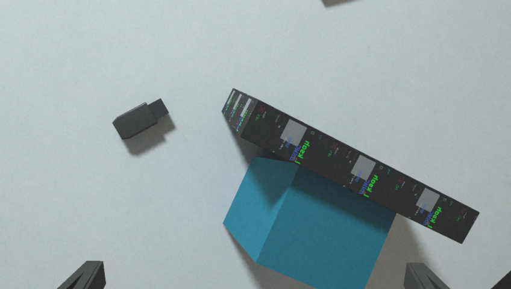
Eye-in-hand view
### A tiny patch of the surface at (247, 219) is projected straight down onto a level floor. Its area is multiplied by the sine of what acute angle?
0°

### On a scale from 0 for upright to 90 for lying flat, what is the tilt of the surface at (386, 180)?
80°

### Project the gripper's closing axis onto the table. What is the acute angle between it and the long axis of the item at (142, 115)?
30°

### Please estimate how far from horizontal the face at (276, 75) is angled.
0°

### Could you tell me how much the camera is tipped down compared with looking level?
77°

